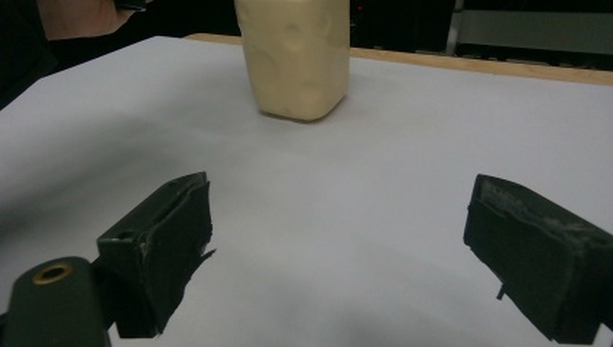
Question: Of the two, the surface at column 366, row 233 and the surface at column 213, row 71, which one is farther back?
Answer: The surface at column 213, row 71.

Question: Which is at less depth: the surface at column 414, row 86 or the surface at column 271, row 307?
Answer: The surface at column 271, row 307 is closest.

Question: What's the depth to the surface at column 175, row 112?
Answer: Approximately 350 millimeters.

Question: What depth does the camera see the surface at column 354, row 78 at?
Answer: 378 millimeters, roughly.

